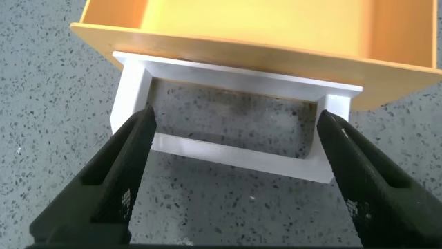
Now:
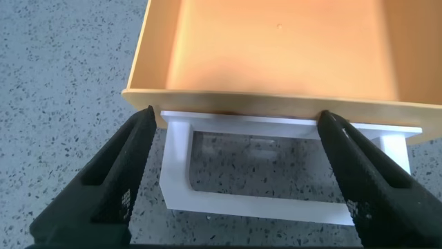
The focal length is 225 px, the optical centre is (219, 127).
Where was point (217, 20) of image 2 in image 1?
out of view
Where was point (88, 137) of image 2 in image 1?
[81, 50]
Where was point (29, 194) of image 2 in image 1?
[30, 97]
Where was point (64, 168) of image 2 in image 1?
[60, 76]
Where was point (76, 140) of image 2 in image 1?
[70, 51]
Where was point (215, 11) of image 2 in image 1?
out of view
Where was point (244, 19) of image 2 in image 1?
out of view
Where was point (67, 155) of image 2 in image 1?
[62, 65]
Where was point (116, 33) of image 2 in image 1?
out of view
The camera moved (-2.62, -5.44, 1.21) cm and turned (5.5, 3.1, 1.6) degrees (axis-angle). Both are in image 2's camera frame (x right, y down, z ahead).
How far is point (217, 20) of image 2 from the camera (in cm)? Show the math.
Match in image 1: out of view, so can't triangulate
Estimated depth ≈ 20.1 cm
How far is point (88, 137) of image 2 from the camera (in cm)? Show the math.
Match in image 1: (81, 50)
Lens distortion: small
With the camera's turn undone = (81, 50) rotated by (-5.5, -3.1, -1.6) degrees = (66, 75)
Parallax in y = 75 - 137 = -62 px
Pixels from centre = 75 - 127 = -52 px
Depth = (focal length · move down - pixels from centre · move ahead) / parallax = (225 · (-5.44) - (-52) · 1.21) / (-62) = (-1224 - (-62.92)) / (-62) = -1161.08 / (-62) = 18.7 cm
